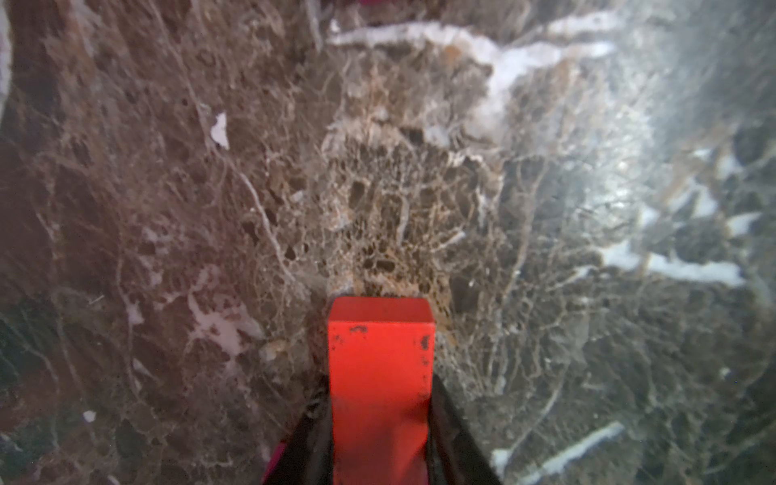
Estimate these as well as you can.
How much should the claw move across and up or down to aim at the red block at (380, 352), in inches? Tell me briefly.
Go 0.0 in to the left and 1.0 in up.
